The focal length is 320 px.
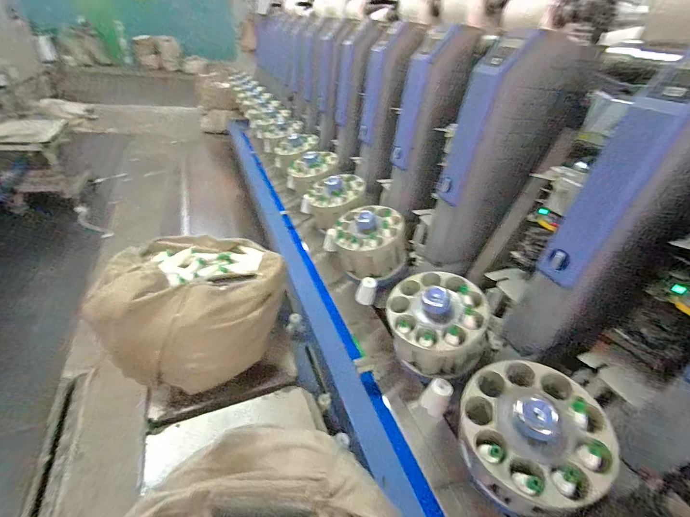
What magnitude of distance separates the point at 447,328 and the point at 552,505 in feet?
1.17

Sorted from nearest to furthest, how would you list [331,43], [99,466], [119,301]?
[119,301], [99,466], [331,43]

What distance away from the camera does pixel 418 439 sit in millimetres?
1191

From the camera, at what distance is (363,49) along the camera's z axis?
1.58 m

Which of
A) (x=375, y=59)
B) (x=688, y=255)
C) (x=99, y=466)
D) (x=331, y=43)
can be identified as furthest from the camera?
(x=331, y=43)

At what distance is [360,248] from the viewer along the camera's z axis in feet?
3.42

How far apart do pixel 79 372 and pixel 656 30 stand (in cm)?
223.5

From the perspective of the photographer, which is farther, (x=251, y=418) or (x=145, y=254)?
(x=145, y=254)

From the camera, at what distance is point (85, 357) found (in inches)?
57.62

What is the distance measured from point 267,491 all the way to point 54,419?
46.29 inches

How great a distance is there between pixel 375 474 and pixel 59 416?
1.26 metres

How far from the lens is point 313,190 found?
135.1cm

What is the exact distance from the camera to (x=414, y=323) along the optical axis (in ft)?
2.62

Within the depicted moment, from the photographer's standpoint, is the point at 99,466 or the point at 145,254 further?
the point at 99,466

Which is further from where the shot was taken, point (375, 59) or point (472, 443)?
point (375, 59)

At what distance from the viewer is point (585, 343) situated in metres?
0.79

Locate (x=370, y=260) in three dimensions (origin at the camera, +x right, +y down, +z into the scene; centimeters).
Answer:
(8.5, 0.6, 105.5)

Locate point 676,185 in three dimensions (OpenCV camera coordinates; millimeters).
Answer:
(662, -146, 632)

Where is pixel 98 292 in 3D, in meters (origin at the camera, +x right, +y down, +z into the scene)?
(-0.644, 0.088, 0.824)

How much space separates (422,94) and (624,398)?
105.2 cm

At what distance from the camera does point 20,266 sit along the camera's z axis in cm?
204.9

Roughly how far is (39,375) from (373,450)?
1519 millimetres

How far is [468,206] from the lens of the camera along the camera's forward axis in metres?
1.06
